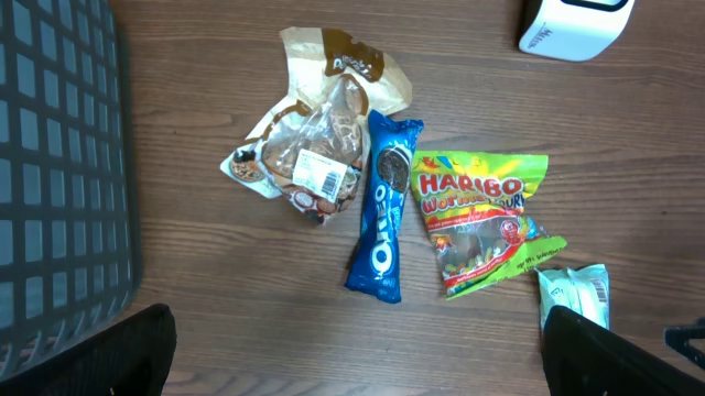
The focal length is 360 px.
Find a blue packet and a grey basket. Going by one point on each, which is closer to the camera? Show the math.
Blue packet: at (372, 276), depth: about 35.7 cm
Grey basket: at (69, 231), depth: about 26.4 cm
Depths: 26.4 < 35.7
Answer: grey basket
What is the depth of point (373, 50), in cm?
34.4
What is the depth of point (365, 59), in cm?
34.7
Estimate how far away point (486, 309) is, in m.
0.396
